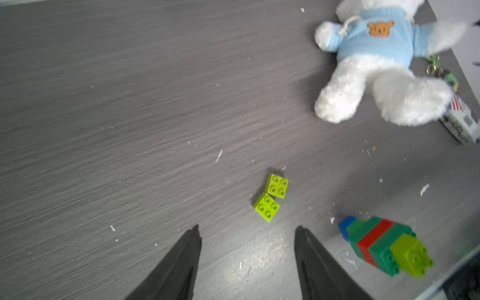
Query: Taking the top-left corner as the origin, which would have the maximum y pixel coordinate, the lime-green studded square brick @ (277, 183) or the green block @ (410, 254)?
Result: The green block
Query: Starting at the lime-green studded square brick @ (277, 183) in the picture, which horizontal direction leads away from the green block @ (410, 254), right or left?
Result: Left
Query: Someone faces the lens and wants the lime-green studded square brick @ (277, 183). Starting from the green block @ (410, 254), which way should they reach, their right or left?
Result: Right
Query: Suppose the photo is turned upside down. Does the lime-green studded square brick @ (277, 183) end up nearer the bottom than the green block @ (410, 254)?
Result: Yes
